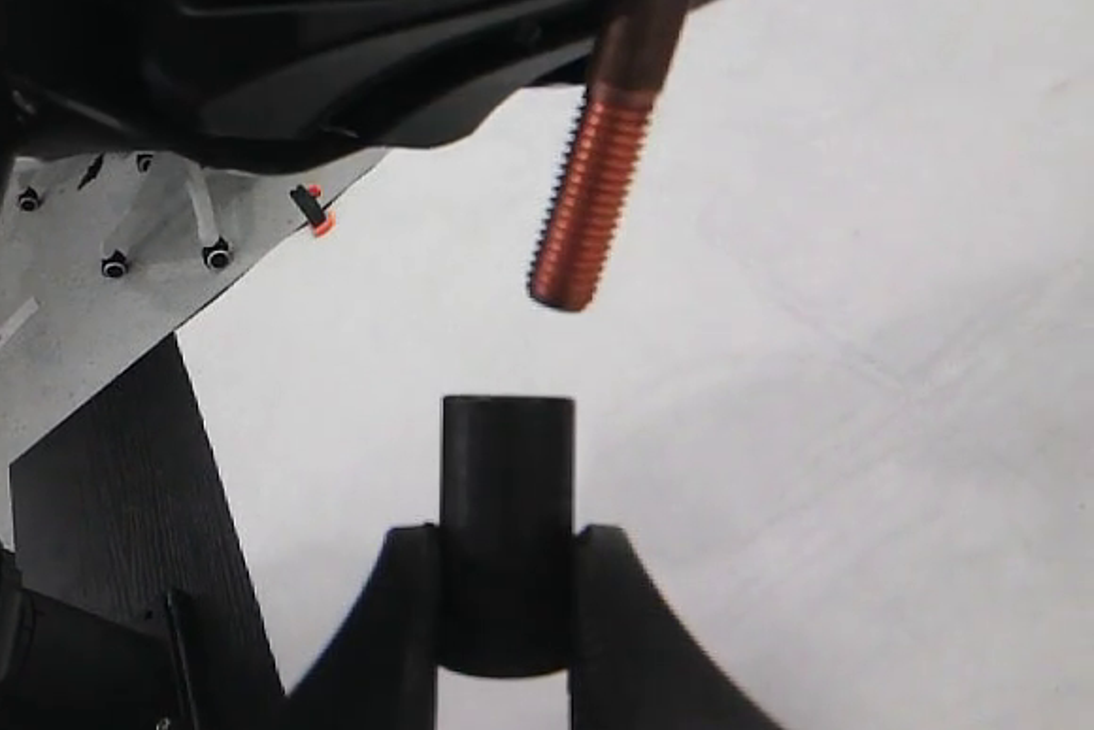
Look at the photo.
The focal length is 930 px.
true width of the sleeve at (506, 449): 0.6 inches
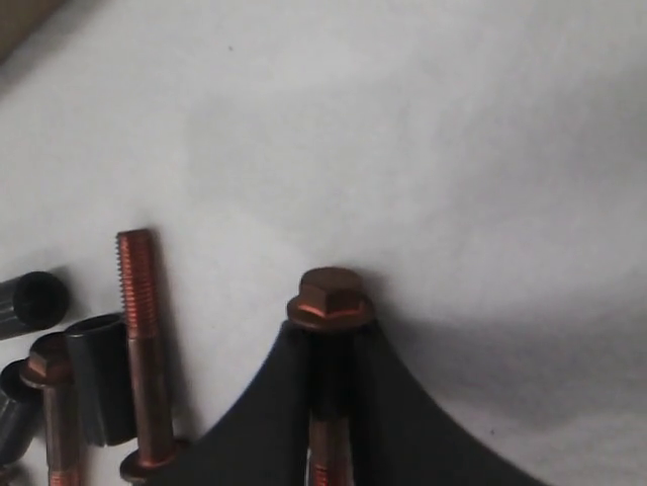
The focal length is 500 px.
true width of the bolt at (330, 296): 0.7 inches
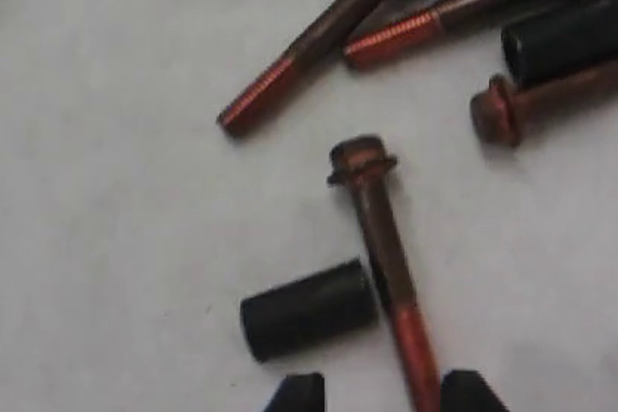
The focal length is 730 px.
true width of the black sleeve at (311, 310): 0.7 inches
